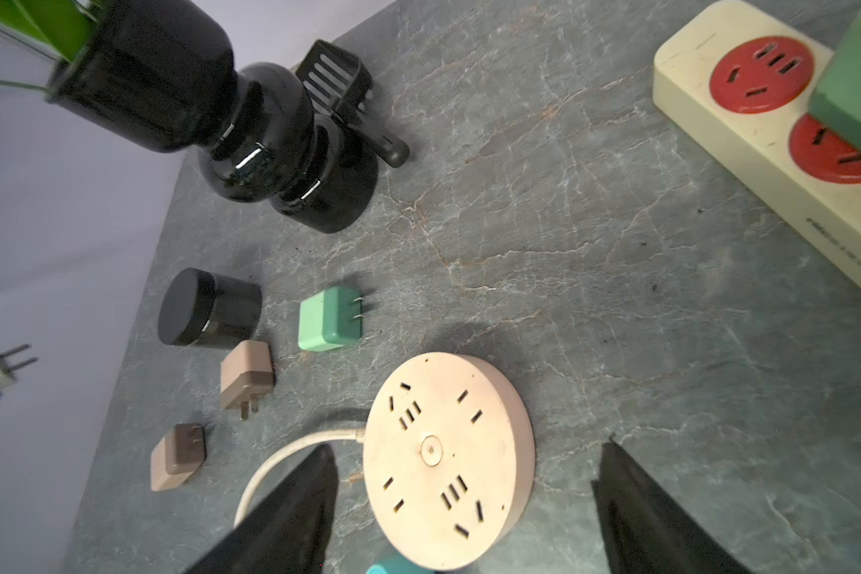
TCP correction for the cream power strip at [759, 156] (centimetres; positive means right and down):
(13, -7)
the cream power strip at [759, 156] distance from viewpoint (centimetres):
15
